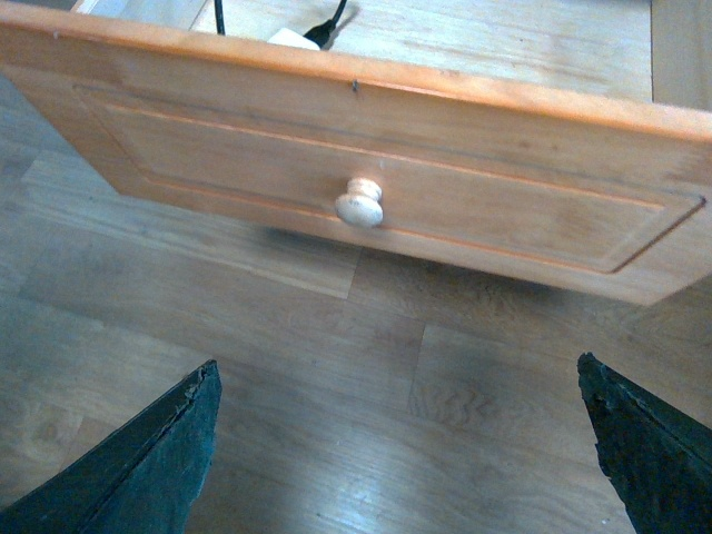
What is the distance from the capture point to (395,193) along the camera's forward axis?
0.741 ft

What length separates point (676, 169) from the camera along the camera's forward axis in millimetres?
166

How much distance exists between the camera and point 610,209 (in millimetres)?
196

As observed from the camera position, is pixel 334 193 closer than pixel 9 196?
Yes

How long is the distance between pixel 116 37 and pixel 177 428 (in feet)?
0.567

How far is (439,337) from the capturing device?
0.541m

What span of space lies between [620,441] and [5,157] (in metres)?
0.862

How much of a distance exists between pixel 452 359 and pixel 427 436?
0.093m

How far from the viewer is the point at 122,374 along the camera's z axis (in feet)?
1.763

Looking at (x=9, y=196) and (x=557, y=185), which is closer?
(x=557, y=185)

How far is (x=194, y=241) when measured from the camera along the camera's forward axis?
60.4cm

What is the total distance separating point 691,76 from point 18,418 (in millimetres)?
713

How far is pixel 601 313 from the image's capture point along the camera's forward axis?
1.795 feet

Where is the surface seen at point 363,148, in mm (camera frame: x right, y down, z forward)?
(3, -56, 201)

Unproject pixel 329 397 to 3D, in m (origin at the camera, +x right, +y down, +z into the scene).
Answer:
(-0.031, 0.147, 0.517)

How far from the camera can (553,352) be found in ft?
1.737
